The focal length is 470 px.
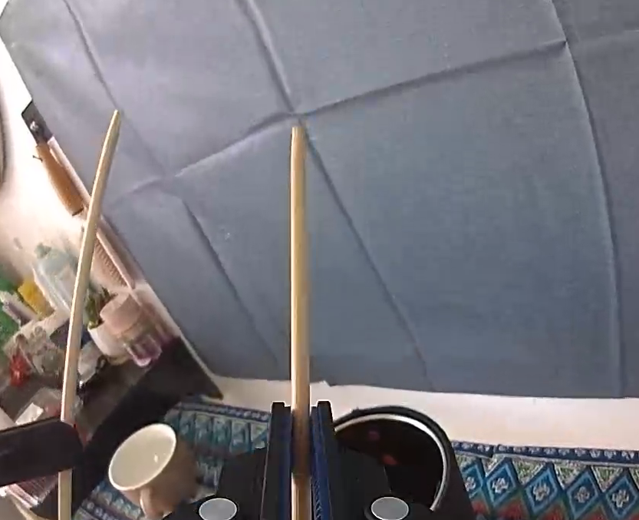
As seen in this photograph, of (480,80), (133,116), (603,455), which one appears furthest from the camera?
(133,116)

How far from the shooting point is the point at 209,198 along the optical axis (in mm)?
464

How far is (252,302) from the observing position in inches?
21.05

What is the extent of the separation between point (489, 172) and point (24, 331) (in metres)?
0.924

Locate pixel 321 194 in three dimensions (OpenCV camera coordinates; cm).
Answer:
(0.2, -5.4, 38.7)

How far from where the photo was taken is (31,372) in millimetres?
805

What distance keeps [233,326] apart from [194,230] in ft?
0.474

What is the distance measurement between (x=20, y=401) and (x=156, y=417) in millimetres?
364

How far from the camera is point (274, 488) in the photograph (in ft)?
0.269

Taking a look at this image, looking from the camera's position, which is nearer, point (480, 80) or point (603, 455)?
point (480, 80)

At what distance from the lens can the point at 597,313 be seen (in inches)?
12.42

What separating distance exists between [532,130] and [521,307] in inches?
5.78

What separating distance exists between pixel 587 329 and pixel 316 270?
0.250 metres

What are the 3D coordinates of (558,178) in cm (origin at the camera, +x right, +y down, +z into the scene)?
(15.6, -5.5, 27.7)

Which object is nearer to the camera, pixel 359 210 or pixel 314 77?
pixel 314 77

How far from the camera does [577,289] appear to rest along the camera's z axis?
0.315 metres

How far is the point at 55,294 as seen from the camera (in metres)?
0.723

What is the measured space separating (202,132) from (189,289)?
245 mm

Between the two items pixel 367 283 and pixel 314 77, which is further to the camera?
pixel 367 283

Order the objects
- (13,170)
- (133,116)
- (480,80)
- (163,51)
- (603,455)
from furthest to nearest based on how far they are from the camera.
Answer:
1. (13,170)
2. (133,116)
3. (163,51)
4. (603,455)
5. (480,80)

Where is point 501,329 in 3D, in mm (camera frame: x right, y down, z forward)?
(155, 57, 376)

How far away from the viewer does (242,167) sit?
0.414 meters

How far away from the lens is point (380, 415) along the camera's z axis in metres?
0.274
